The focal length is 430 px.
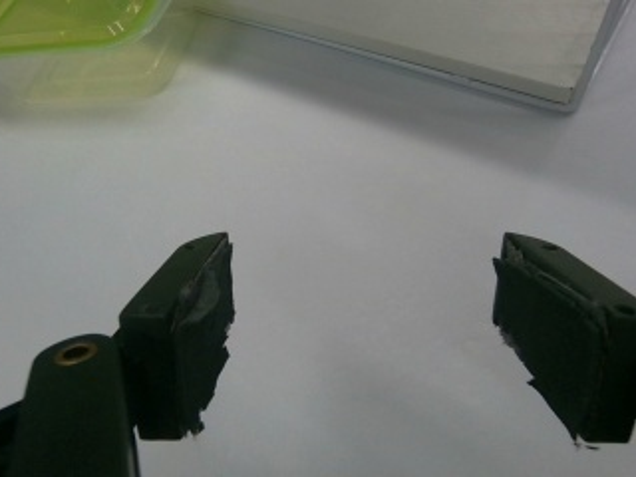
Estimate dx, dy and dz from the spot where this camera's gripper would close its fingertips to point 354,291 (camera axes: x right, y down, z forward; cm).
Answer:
(0.5, 1.7, 8.0)

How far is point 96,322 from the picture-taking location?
8.34 inches

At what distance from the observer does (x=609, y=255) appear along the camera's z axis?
0.580 ft

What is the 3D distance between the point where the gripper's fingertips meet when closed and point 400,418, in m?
0.08

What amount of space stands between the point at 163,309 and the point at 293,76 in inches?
9.04

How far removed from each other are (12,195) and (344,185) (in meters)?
0.21

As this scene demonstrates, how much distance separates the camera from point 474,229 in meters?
0.20

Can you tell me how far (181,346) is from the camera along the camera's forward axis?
0.231 ft

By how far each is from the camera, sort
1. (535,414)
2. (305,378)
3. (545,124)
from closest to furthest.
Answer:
(535,414)
(305,378)
(545,124)

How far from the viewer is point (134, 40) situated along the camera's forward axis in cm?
24.7

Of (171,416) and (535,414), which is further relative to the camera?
(535,414)

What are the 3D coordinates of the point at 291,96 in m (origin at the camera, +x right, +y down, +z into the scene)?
(-0.016, -0.086, 0.261)

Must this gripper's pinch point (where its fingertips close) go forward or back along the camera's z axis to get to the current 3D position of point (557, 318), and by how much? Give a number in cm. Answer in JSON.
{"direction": "back", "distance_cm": 3.6}

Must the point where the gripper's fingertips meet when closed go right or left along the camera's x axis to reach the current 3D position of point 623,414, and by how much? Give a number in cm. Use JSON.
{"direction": "right", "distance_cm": 3.9}

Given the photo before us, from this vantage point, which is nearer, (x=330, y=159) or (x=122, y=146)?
(x=330, y=159)

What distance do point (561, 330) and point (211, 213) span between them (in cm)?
18.6

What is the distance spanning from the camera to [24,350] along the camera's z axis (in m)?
0.21

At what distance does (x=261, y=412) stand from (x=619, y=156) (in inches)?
7.79

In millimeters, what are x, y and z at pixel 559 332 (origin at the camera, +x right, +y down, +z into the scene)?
(43, 17, 76)

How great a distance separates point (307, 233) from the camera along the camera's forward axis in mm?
212

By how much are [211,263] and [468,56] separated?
20.2 centimetres

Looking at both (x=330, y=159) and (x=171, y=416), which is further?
(x=330, y=159)

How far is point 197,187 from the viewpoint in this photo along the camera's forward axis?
24.1 cm

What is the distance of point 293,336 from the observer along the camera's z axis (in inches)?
7.39

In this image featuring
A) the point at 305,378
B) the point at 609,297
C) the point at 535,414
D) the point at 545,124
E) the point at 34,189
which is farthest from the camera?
the point at 34,189

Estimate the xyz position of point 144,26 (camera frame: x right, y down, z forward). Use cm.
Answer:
(-9.9, -12.0, 24.6)

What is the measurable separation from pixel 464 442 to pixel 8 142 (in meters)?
0.33
